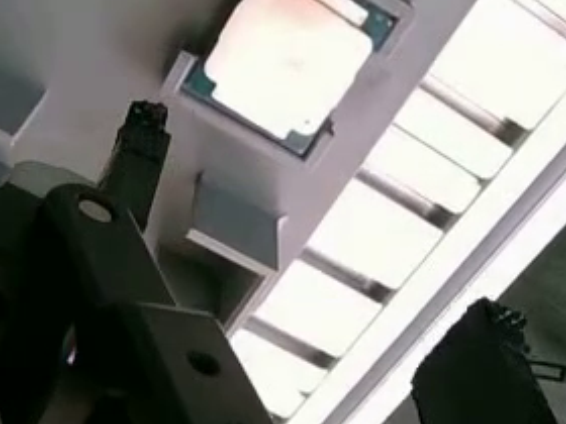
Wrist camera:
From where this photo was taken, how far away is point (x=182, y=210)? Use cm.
29.9 cm
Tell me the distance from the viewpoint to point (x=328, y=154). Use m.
0.290 m
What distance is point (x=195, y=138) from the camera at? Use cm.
28.6 cm
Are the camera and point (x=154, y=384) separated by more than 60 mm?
yes
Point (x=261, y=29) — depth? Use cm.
25.5 cm
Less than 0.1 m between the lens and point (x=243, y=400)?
yes
